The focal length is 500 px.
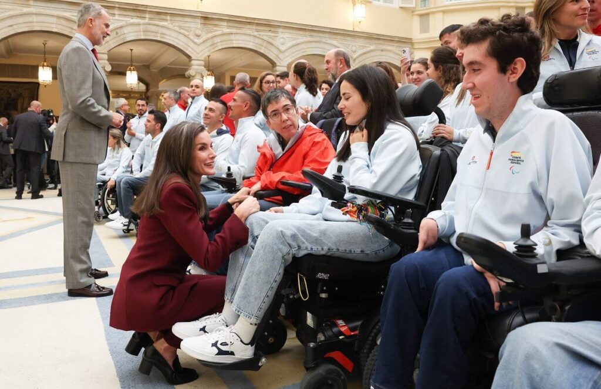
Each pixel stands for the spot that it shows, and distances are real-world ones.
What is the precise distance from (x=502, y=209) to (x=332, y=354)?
2.72ft

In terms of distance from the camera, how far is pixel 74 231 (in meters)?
3.20

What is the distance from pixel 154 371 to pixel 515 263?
5.56 feet

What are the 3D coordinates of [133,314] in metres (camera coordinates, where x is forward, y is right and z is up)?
(2.02, -0.67, -0.48)

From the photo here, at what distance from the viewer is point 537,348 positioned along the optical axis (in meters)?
1.01

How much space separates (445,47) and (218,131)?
210 centimetres

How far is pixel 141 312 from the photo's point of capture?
6.60ft

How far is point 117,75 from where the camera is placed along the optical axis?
16.5 meters

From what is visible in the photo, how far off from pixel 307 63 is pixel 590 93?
384cm

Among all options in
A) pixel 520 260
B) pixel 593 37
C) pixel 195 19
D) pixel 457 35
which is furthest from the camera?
pixel 195 19

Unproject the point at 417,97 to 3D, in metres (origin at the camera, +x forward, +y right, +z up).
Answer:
(2.07, 0.48, 0.40)

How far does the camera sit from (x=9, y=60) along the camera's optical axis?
14469 millimetres

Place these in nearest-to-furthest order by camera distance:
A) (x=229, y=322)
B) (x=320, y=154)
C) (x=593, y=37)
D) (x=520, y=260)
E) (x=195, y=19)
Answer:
(x=520, y=260)
(x=229, y=322)
(x=593, y=37)
(x=320, y=154)
(x=195, y=19)

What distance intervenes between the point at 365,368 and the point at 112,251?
3481mm

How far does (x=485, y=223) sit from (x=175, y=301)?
1.26 meters

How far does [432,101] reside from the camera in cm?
205

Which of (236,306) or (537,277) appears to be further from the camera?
(236,306)

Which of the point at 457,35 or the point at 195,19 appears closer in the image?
the point at 457,35

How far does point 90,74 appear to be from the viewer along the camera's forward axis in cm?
319

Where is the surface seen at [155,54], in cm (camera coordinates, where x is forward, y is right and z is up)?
(1420, -410, 394)

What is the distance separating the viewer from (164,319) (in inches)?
80.1

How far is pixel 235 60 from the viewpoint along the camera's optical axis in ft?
49.1

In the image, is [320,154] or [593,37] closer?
[593,37]
